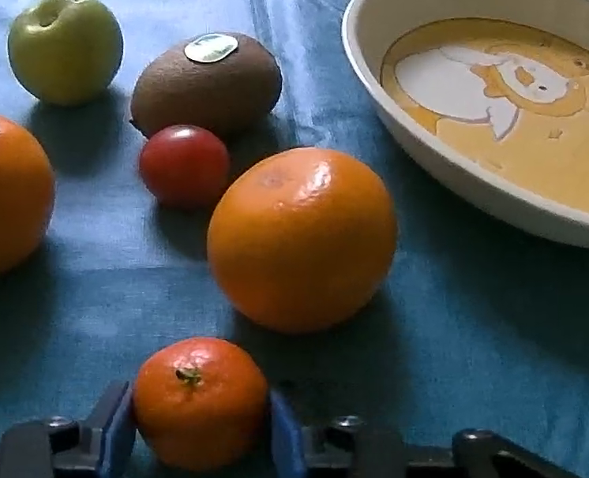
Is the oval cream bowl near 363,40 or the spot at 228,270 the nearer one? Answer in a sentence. In the comparison between the oval cream bowl near 363,40 and the spot at 228,270, the closer to the camera is the spot at 228,270.
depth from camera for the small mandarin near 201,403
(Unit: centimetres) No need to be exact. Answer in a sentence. Along the camera's viewing axis, the small mandarin near 201,403 is 12 cm out.
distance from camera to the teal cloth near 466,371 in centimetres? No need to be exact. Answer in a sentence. The camera sees the teal cloth near 466,371 at a depth of 18 cm.
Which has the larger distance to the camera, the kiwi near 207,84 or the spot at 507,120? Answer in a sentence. Seen from the camera, of the kiwi near 207,84 and the spot at 507,120 the further one is the spot at 507,120.
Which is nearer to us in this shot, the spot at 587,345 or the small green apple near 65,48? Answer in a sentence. Weighing the spot at 587,345 against the small green apple near 65,48 for camera distance, the nearer is the spot at 587,345.
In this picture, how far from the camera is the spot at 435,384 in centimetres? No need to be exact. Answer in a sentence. The depth of the spot at 435,384 is 18 cm.
